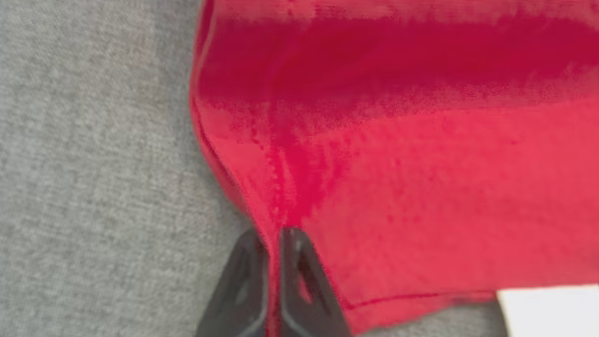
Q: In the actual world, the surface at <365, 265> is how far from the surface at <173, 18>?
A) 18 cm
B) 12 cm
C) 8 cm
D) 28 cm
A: C) 8 cm
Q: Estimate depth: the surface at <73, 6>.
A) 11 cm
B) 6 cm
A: A) 11 cm
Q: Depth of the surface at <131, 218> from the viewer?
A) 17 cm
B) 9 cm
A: B) 9 cm
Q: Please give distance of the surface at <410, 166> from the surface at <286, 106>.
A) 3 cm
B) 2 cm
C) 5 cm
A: A) 3 cm
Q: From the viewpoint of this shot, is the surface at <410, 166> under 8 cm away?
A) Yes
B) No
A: B) No
